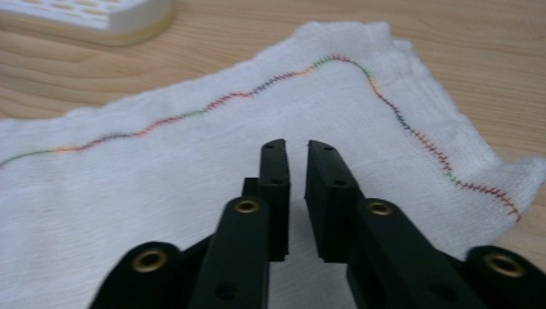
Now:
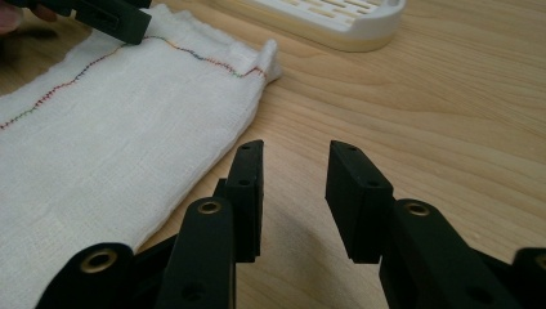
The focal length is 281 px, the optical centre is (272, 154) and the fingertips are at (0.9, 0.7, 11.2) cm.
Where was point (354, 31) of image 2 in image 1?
[115, 26]
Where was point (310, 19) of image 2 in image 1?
[72, 22]
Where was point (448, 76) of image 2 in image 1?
[213, 49]
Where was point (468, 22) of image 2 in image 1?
out of view
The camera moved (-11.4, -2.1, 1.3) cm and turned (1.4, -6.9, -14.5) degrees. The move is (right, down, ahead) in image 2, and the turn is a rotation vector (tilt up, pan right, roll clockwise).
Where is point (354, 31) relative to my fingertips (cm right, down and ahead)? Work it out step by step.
Same point in image 1: (115, 26)
Lens distortion: small
Corrected for the turn = (115, 26) rotated by (-1.4, 6.9, 14.5) degrees = (191, 11)
Parallax in x = 191 - 354 = -163 px
Pixels from centre = 191 - 272 = -81 px
Depth = (focal length * move right - pixels from centre * move ahead) / parallax = (281 * (-11.4) - (-81) * 1.3) / (-163) = (-3203.4 - (-105.3)) / (-163) = -3098.1 / (-163) = 19.0 cm
Right of the camera = (x - centre x) * depth / focal length = (354 - 272) * 19.0 / 281 = 5.5 cm
Down from the camera = (y - centre y) * depth / focal length = (31 - 154) * 19.0 / 281 = -8.3 cm
From the fingertips = (right, down, depth) - fingertips = (5.5, -8.3, 19.0) - (0.9, 0.7, 11.2) = (4.6, -9.0, 7.8) cm
Would the fingertips close on that exact spot? no
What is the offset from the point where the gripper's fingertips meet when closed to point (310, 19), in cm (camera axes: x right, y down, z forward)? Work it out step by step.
Same point in image 1: (72, 22)
Lens distortion: small
Corrected for the turn = (72, 22) rotated by (-1.4, 6.9, 14.5) degrees = (155, 0)
Parallax in x = 155 - 310 = -155 px
Pixels from centre = 155 - 272 = -117 px
Depth = (focal length * move right - pixels from centre * move ahead) / parallax = (281 * (-11.4) - (-117) * 1.3) / (-155) = (-3203.4 - (-152.1)) / (-155) = -3051.3 / (-155) = 19.7 cm
Right of the camera = (x - centre x) * depth / focal length = (310 - 272) * 19.7 / 281 = 2.7 cm
Down from the camera = (y - centre y) * depth / focal length = (19 - 154) * 19.7 / 281 = -9.5 cm
From the fingertips = (right, down, depth) - fingertips = (2.7, -9.5, 19.7) - (0.9, 0.7, 11.2) = (1.8, -10.2, 8.5) cm
Would the fingertips close on that exact spot? no
